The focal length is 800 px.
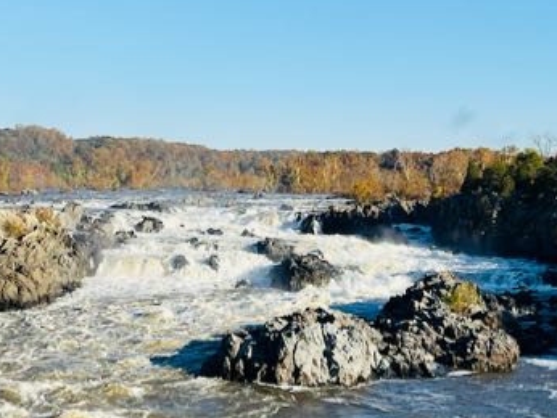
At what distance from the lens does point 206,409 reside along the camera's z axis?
80.2ft

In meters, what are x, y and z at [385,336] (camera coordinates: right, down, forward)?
(3.99, 4.86, 31.10)

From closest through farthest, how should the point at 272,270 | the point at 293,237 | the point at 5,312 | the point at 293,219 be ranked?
the point at 5,312
the point at 272,270
the point at 293,237
the point at 293,219

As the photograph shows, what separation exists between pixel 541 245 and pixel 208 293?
26.9 m

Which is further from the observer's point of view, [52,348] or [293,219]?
[293,219]

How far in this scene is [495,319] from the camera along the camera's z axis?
116ft

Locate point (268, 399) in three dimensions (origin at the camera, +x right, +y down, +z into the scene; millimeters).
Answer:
(-365, 6110, 25787)

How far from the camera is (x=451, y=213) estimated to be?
69.1 meters

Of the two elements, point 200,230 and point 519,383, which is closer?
point 519,383

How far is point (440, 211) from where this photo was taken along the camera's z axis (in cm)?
7136

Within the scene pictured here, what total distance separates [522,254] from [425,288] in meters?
27.0

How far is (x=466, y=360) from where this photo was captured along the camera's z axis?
3076cm

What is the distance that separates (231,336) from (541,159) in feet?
170

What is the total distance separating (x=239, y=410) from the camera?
2446 centimetres

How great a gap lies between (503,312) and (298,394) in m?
14.4

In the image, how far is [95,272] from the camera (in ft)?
158

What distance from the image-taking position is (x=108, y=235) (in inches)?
2122

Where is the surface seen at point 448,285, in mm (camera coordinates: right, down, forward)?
(7469, 3424, 36889)

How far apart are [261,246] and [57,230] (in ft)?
42.9

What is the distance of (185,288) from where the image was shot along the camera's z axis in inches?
1788

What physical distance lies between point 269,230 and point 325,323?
3959cm

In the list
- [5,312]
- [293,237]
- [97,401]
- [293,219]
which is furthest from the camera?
[293,219]

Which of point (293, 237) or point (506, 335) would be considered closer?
point (506, 335)
